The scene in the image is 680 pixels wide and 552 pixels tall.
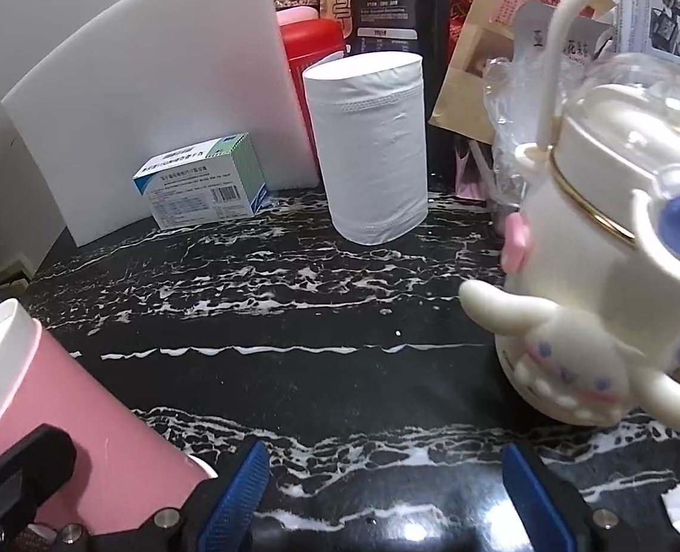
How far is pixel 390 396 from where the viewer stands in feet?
0.648

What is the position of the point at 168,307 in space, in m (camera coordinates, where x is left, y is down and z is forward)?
(0.147, 0.022, 0.290)

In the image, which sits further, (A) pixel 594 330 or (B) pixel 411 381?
(B) pixel 411 381

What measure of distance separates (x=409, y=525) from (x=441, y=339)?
0.113m

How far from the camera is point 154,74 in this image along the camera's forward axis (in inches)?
10.93

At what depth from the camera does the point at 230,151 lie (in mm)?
301

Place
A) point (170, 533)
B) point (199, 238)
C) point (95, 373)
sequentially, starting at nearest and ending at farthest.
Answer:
point (170, 533) < point (95, 373) < point (199, 238)

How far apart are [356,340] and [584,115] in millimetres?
180

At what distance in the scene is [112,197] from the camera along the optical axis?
1.272 ft

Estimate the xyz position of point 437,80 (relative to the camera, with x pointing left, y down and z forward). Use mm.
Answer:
(-72, -162, 260)

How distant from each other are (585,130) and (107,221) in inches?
19.56

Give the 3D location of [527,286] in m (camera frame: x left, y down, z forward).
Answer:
(-0.067, 0.002, 0.121)

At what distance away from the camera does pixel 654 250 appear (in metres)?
0.064

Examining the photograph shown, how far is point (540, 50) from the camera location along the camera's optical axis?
0.609 feet

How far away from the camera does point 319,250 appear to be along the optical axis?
0.296 metres

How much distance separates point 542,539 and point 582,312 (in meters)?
0.072

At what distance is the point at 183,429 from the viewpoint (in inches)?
8.19

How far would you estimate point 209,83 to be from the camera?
28.7cm

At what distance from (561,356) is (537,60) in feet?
0.671

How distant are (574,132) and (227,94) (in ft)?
0.967

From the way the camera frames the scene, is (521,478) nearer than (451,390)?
Yes

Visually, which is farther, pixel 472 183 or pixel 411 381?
pixel 472 183

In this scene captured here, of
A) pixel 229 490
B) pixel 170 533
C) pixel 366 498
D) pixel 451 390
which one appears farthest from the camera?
pixel 451 390
